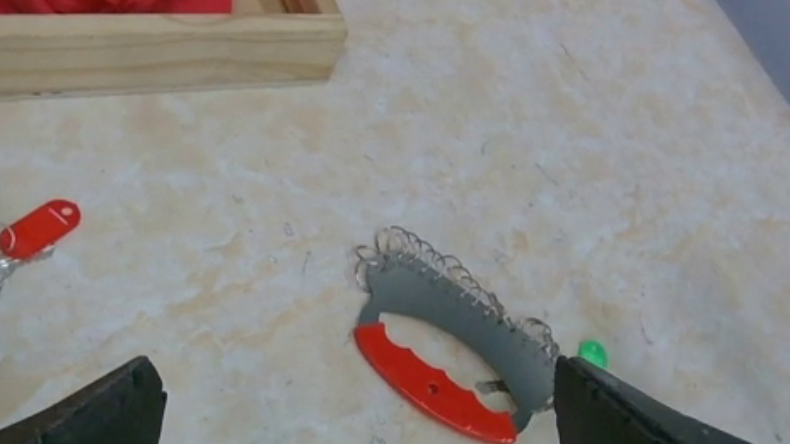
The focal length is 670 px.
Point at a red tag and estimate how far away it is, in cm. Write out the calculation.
Position in the image: (48, 222)
Edge pixels: (5, 252), (76, 205)
Size in pixels = √((76 − 5)² + (252 − 205)²) = 85 px
True size ≈ 4.7 cm
Depth = focal length × true size ÷ size in pixels = 670 × 4.7 ÷ 85 = 37.0 cm
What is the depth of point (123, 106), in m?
0.43
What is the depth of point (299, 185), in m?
0.45
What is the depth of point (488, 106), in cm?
54.6
